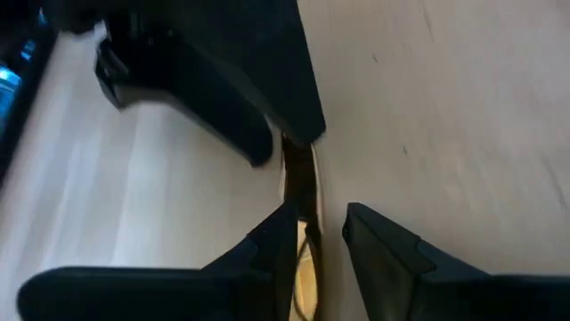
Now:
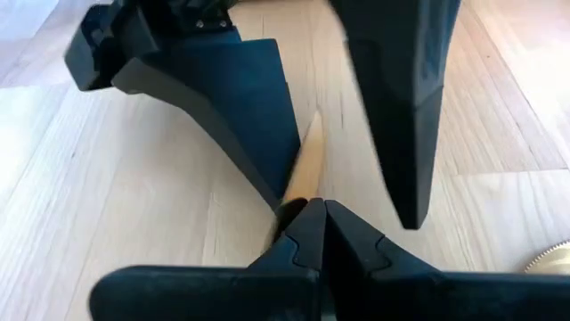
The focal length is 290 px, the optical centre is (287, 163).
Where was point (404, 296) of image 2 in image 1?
on the gripper
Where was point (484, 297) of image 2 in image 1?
on the gripper
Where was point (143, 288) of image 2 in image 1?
on the gripper
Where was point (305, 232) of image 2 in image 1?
on the gripper
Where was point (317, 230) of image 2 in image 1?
on the gripper
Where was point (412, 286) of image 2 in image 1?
on the gripper
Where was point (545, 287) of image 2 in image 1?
on the gripper
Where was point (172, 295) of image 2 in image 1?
on the gripper
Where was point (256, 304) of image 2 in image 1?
on the gripper
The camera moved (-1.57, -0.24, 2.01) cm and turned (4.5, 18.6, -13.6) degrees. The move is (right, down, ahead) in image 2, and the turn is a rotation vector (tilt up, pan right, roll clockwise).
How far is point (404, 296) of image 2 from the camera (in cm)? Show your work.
Same point in image 1: it moves with the camera, so can't triangulate
Depth by eye ≈ 4.3 cm
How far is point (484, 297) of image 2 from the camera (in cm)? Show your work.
Same point in image 1: it moves with the camera, so can't triangulate
Depth by eye ≈ 3.5 cm
